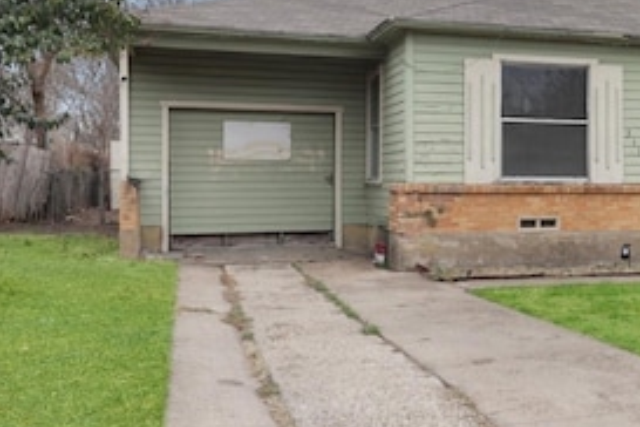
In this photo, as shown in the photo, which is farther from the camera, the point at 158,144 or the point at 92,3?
the point at 158,144

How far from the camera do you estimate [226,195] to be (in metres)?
13.1

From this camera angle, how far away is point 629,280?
913cm

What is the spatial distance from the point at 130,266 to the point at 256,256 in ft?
6.47

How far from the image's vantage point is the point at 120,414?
436 centimetres

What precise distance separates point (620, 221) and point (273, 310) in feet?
17.2

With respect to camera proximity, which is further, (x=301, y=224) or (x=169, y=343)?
(x=301, y=224)

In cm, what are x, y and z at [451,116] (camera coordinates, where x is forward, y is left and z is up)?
(1038, -161, 119)

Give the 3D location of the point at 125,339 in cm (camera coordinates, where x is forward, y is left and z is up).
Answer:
(617, 128, -85)

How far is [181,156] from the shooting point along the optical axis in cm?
1289

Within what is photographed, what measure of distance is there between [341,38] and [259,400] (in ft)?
24.0

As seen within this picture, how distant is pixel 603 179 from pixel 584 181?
0.87ft

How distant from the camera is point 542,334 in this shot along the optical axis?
6.11 metres

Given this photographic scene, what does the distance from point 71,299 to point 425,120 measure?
452 centimetres

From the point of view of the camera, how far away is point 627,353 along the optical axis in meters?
5.36

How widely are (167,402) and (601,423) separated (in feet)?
7.20

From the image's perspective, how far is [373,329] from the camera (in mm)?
6560

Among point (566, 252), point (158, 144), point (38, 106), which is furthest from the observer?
point (38, 106)

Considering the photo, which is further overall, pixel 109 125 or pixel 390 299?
pixel 109 125

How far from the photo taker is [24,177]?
60.6ft

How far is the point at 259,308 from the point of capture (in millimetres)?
7786

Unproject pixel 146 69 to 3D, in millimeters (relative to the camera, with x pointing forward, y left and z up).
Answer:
(12678, 2361, 2028)

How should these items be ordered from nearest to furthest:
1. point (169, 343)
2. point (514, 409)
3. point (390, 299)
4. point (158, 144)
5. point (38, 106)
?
point (514, 409), point (169, 343), point (390, 299), point (158, 144), point (38, 106)
